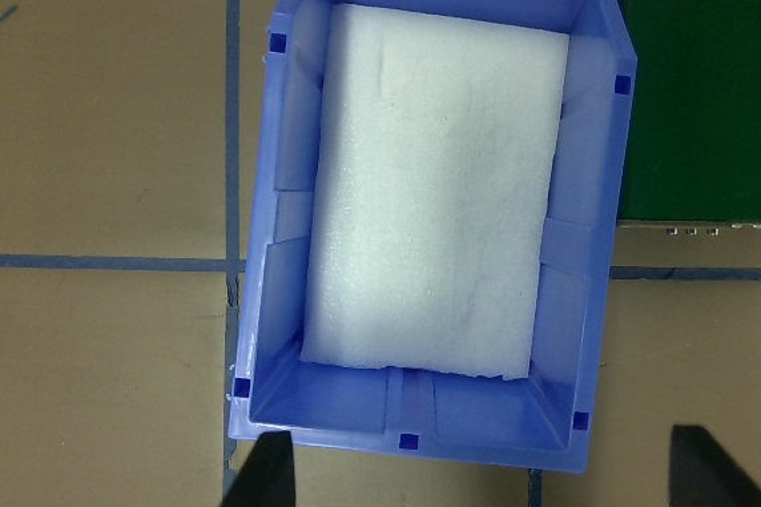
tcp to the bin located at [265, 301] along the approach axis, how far Roughly 7.3 inches ahead of the tips.
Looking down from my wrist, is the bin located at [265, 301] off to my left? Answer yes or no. yes
